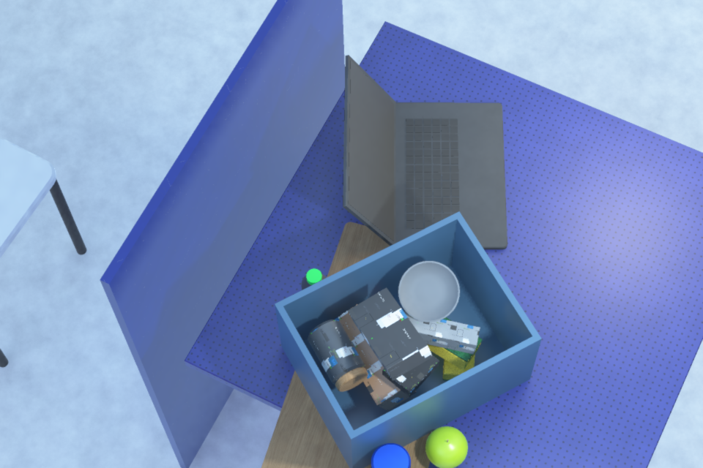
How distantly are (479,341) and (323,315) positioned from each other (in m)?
0.310

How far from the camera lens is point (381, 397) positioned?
2.761m

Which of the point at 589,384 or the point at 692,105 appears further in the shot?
the point at 692,105

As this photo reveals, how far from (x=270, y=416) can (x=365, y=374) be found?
1.103m

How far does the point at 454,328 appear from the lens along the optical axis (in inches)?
108.54

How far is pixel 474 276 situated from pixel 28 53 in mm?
1997

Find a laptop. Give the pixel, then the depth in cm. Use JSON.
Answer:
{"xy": [422, 162], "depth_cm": 305.2}

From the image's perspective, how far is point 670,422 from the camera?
377.2 cm

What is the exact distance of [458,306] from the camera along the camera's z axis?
2919 millimetres

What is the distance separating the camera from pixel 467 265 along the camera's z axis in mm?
2848

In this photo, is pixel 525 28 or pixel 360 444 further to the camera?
pixel 525 28

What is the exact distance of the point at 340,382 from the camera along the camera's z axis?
2729 millimetres

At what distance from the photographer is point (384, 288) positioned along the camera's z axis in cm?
287.5

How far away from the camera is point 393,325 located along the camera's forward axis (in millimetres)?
2678

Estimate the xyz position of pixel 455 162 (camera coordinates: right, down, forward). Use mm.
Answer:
(220, -151, 3051)

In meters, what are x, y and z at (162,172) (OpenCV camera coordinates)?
(-0.541, -0.177, 4.116)

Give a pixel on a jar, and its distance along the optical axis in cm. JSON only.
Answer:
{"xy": [337, 355], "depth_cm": 273.6}

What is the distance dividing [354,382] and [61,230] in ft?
5.097

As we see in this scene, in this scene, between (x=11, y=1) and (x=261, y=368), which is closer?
(x=261, y=368)
